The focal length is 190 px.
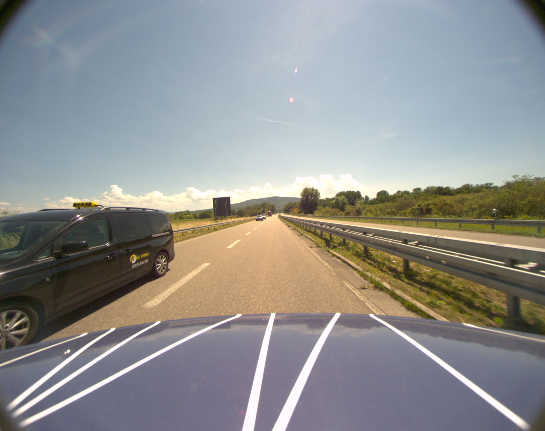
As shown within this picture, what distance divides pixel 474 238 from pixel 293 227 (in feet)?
45.7

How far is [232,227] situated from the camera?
1085 inches

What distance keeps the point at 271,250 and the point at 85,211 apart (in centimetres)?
636

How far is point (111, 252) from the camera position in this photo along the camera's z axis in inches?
141

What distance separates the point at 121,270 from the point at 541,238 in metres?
16.3

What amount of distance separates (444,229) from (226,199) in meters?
30.5

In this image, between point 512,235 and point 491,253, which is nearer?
point 491,253

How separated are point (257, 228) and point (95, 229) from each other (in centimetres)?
2000

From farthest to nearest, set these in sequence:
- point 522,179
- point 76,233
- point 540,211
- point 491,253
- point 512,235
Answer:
1. point 522,179
2. point 540,211
3. point 512,235
4. point 491,253
5. point 76,233

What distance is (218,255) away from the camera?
8.22m

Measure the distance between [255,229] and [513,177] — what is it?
28.5m

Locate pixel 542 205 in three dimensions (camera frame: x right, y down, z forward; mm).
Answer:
(28124, -1252, 19994)

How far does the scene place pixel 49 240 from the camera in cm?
392

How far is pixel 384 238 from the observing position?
506cm

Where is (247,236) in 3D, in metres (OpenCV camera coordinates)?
(-2.13, 1.48, 15.54)

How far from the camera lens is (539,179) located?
21.3m

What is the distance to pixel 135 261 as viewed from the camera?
4.12 metres

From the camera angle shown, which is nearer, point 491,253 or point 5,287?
point 5,287

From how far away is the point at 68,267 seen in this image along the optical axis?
281 cm

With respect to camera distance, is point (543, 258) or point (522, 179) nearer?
point (543, 258)

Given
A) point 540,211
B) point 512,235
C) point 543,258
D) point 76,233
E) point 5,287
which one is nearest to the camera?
point 5,287

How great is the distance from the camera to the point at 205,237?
15.8m

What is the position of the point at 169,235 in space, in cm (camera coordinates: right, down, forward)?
(-308, 52, 567)
